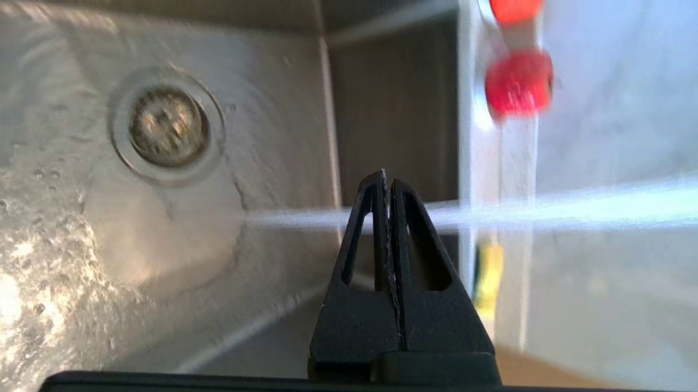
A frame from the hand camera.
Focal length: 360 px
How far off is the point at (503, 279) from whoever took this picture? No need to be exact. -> 542 mm
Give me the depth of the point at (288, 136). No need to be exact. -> 473 mm
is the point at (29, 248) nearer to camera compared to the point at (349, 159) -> yes
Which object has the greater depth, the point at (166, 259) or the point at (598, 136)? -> the point at (598, 136)
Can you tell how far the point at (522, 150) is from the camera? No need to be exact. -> 490 mm
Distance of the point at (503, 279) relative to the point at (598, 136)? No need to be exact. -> 239 mm
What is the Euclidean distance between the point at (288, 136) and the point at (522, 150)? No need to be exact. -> 324 mm
